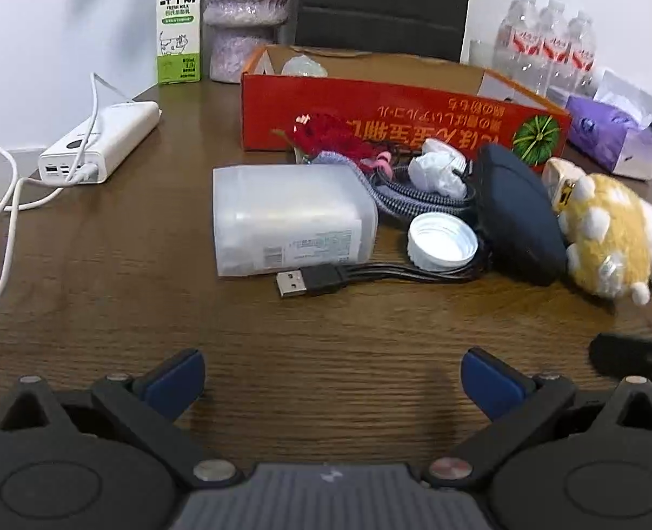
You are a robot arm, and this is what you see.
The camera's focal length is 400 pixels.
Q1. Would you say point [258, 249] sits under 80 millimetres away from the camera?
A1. No.

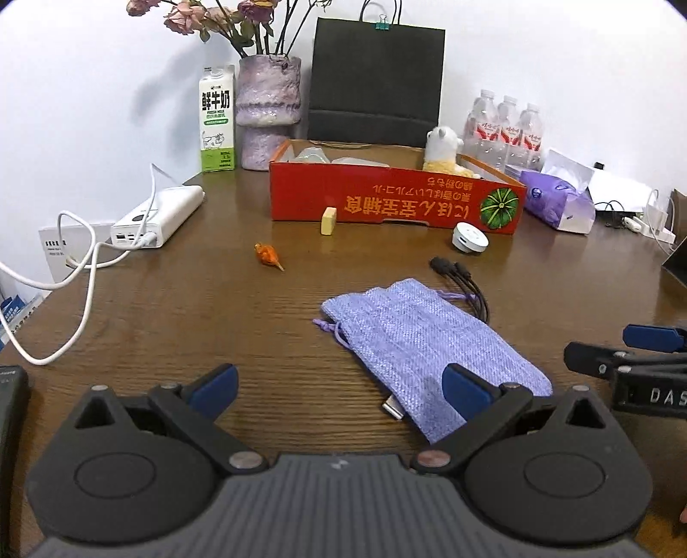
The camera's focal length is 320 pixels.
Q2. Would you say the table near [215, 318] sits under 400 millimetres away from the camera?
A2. Yes.

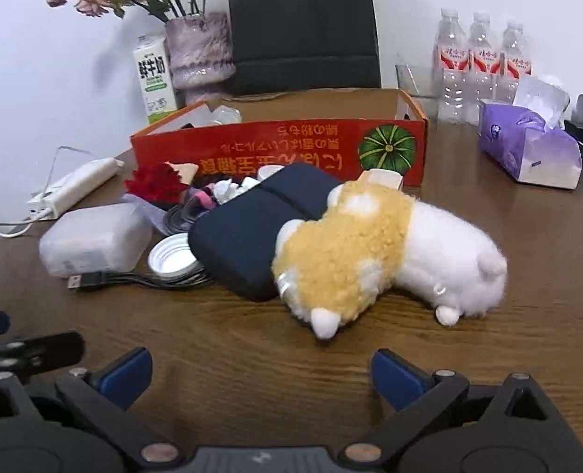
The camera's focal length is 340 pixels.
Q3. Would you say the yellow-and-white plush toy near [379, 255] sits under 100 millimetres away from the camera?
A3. No.

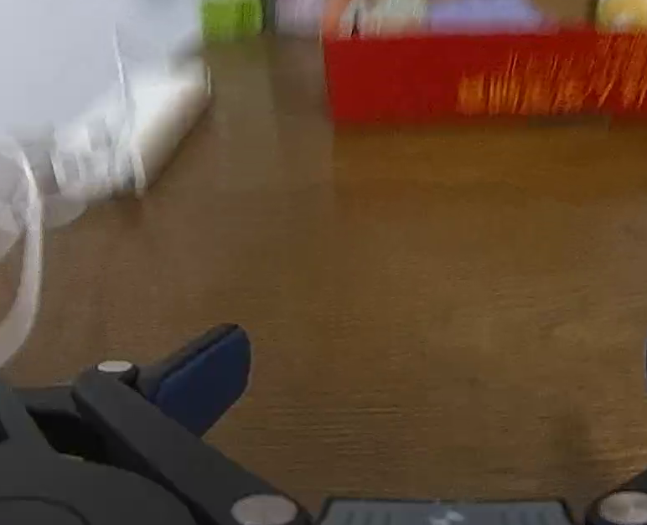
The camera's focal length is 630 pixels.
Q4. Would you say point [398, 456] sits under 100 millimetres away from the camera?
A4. No.

